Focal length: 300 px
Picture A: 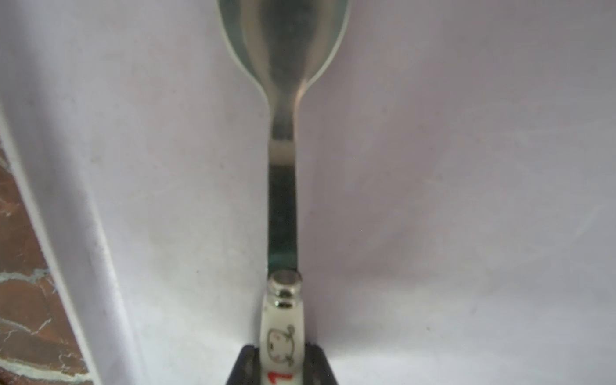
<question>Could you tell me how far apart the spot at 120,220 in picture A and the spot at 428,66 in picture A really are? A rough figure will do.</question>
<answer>0.09 metres</answer>
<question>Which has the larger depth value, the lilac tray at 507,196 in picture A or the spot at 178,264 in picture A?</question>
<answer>the spot at 178,264 in picture A</answer>
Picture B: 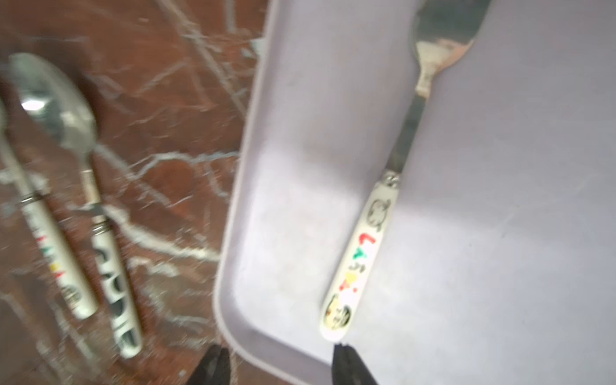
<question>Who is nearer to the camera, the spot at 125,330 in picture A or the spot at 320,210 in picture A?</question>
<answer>the spot at 320,210 in picture A</answer>
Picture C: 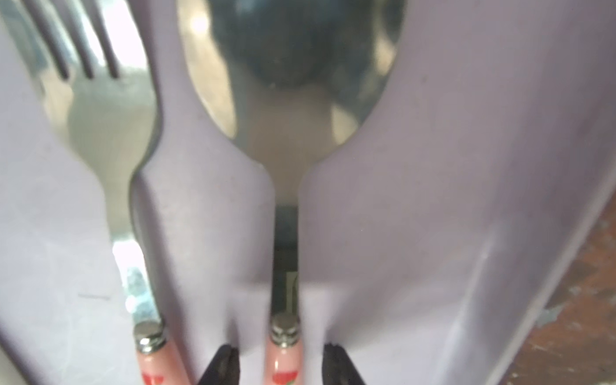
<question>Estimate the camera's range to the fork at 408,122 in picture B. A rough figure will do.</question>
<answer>0.13 metres</answer>
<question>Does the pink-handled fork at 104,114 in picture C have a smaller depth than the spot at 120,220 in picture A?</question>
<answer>yes</answer>
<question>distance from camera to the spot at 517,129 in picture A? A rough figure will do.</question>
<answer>0.07 metres</answer>
